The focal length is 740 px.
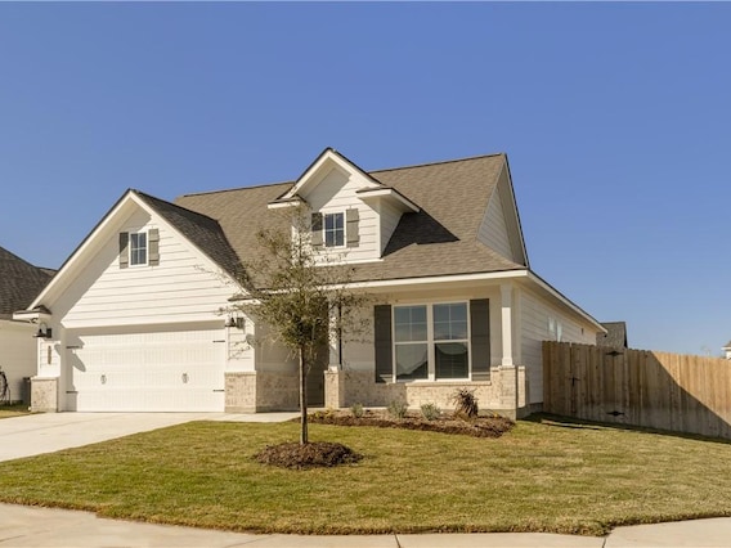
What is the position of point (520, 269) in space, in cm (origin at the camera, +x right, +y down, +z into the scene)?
(354, -10, 1687)

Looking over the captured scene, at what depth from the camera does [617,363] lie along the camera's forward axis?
20.4 metres

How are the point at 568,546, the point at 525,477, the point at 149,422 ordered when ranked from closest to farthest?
the point at 568,546
the point at 525,477
the point at 149,422

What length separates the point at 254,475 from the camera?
439 inches

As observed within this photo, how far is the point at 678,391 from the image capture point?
20.2m

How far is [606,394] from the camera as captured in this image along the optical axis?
2036cm

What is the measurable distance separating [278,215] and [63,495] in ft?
45.9

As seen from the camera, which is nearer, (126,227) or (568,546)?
(568,546)

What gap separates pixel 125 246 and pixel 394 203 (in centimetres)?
791

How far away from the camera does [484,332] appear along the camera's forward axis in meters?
18.2

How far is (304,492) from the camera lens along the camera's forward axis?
10.0 m

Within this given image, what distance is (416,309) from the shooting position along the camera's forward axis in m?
18.9

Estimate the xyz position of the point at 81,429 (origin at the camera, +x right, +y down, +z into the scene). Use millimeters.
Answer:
(-6556, 3583, 17160)

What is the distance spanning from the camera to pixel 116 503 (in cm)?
952

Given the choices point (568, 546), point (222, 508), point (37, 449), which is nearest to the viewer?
point (568, 546)

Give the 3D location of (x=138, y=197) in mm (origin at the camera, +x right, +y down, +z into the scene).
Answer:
(-6478, -2185, 21175)

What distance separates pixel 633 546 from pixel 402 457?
5124 mm

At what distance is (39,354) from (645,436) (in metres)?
17.1

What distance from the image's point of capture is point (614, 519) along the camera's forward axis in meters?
8.70

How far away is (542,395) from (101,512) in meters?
14.4

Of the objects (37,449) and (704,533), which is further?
(37,449)

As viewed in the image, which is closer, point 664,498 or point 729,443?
point 664,498

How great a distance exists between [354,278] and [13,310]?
15.4 m
